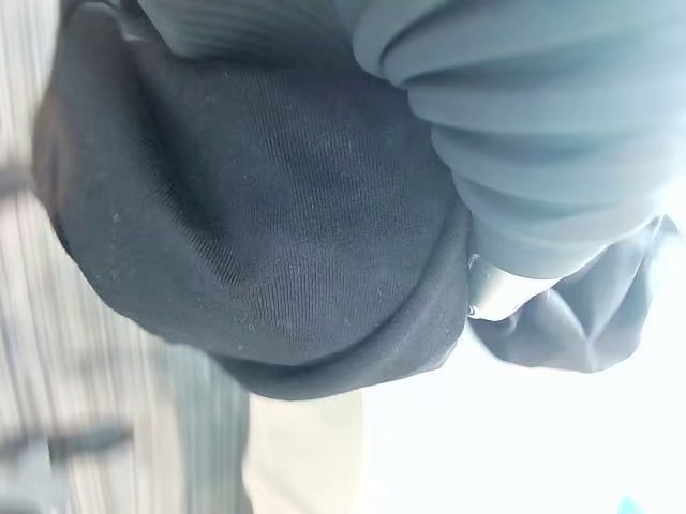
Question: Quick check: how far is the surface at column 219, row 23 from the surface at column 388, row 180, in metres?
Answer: 0.059

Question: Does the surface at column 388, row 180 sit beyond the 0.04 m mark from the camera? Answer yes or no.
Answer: yes

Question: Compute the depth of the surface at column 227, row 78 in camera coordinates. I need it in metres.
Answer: 0.081

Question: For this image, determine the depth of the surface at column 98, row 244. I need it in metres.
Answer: 0.098

